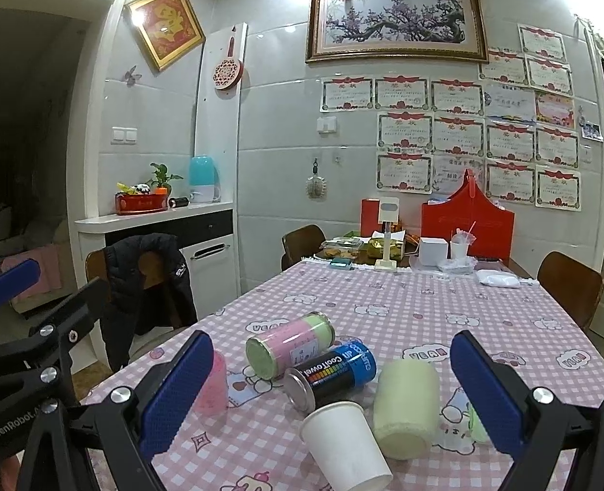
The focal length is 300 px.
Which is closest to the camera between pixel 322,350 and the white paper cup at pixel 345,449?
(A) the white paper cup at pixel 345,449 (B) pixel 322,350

A

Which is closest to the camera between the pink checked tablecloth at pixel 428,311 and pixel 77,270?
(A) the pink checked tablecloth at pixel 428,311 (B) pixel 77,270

A

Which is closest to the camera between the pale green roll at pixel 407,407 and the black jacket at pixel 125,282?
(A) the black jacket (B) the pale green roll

B

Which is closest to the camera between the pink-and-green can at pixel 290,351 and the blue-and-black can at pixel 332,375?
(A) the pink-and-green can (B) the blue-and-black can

B

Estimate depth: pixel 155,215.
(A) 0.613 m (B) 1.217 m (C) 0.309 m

B

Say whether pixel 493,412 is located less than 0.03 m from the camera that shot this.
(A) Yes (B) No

B

